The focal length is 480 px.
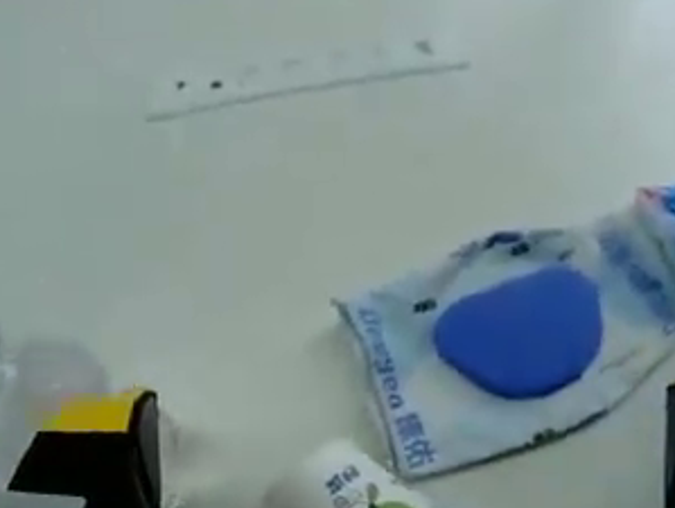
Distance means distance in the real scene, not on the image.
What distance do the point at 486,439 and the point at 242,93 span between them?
31.9 centimetres

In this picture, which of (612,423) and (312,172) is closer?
(612,423)

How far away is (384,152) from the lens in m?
0.351

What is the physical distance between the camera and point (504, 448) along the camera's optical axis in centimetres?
22.7

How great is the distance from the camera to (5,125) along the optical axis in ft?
1.201

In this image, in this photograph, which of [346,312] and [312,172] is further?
[312,172]

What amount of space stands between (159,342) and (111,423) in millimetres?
188

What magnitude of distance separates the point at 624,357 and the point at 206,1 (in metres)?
0.523

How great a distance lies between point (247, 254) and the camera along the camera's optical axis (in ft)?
0.994

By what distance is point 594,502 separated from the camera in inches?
8.51

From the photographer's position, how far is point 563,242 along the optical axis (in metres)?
0.299

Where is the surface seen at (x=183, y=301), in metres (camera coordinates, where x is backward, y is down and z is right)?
(-0.284, 0.031, -0.094)

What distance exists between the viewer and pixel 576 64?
428mm

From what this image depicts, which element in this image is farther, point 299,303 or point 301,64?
point 301,64

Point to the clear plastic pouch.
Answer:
(520, 339)

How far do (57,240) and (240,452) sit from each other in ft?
0.643

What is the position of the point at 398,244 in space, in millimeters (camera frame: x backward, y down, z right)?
(-308, -6, 39)

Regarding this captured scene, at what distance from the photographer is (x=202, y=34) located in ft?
1.421

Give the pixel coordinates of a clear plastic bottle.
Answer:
(62, 375)
